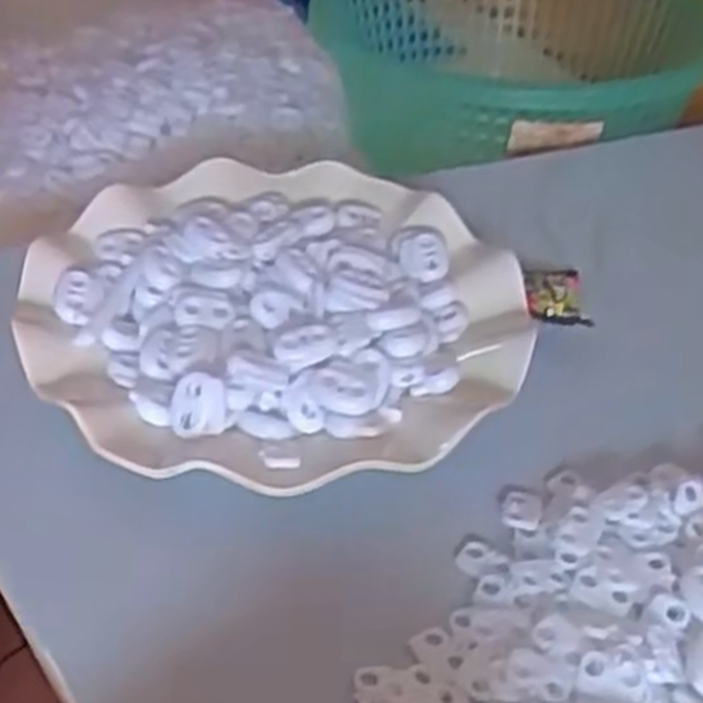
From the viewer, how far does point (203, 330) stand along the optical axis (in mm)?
383

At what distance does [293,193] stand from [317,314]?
3.45 inches

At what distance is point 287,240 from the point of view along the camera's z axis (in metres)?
0.42

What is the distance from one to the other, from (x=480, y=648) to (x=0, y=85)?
22.96 inches

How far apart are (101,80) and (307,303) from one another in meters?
0.39

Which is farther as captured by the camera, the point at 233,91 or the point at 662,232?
the point at 233,91

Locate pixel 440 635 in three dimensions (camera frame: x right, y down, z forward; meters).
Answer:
(0.026, 0.082, 0.315)

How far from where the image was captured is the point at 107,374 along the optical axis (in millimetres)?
375

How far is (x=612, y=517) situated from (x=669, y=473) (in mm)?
35

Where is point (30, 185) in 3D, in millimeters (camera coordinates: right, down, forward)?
(-184, -95, 637)

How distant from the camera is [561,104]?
1.812ft

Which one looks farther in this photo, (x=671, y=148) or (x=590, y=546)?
(x=671, y=148)

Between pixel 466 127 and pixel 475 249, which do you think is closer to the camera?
pixel 475 249

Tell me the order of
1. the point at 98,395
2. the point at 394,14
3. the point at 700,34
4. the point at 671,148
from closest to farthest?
the point at 98,395 < the point at 671,148 < the point at 700,34 < the point at 394,14

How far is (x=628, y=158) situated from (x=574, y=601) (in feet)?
0.89

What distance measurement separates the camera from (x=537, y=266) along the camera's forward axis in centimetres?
44.9

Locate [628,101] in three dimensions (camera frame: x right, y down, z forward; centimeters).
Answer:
(13.7, -12.3, 55.6)

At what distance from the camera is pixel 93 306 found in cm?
39.5

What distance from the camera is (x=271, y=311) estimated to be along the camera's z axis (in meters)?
0.39

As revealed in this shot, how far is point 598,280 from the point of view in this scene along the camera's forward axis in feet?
1.50

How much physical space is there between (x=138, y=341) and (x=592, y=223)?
21.4 centimetres

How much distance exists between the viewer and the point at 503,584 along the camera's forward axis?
329 mm

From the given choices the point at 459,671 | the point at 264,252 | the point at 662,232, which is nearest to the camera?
the point at 459,671
